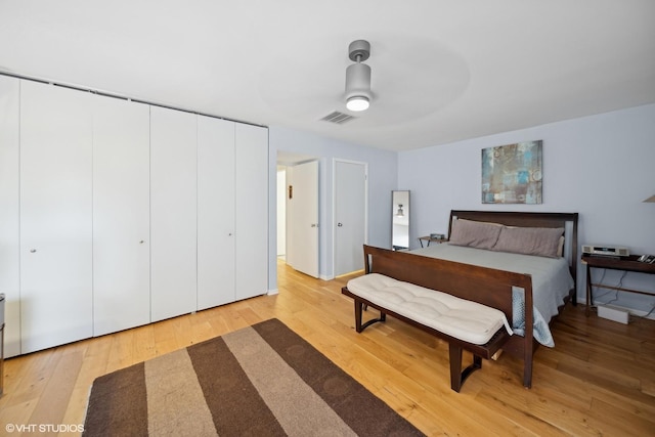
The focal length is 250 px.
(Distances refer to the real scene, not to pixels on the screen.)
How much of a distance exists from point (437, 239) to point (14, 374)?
195 inches

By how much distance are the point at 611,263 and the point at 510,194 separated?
135cm

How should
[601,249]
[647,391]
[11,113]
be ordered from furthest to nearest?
1. [601,249]
2. [11,113]
3. [647,391]

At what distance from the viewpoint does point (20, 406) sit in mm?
1568

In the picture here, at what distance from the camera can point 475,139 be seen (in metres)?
4.03

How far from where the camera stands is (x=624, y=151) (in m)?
2.83

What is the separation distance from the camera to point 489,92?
2.39 meters

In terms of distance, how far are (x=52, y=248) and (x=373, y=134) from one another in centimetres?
382

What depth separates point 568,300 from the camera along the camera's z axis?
2912 mm

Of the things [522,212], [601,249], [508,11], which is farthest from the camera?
[522,212]

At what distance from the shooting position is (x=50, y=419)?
58.4 inches

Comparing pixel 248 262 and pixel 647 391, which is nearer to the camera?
pixel 647 391

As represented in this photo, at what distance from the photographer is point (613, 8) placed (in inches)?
54.3

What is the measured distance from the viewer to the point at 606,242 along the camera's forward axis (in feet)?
9.78

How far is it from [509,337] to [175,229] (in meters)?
3.22

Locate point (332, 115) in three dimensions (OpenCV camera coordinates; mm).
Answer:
(55, -1224, 2943)

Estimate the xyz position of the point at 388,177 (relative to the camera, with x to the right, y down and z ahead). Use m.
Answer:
(1.22, -0.82, 4.99)

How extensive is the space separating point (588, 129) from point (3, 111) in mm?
5896

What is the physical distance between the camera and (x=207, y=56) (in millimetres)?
1828

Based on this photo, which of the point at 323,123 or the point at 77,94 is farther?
the point at 323,123

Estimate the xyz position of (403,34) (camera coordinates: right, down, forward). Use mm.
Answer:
(479, -1157, 1562)

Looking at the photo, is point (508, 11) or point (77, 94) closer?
point (508, 11)

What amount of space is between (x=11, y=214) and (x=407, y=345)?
351 centimetres
